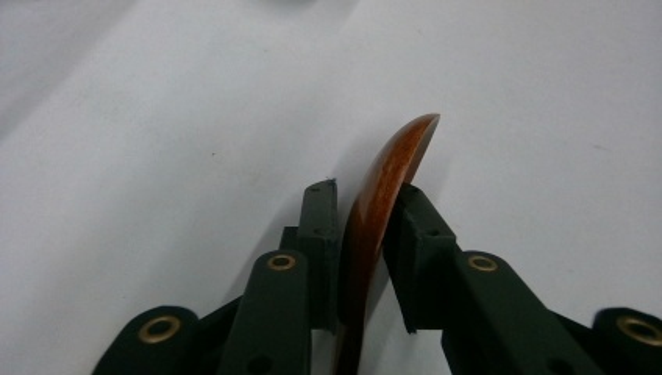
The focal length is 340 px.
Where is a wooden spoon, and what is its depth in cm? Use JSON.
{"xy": [395, 163], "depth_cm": 8.3}
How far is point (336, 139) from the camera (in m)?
0.128
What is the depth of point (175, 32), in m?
0.141
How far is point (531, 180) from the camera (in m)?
0.128
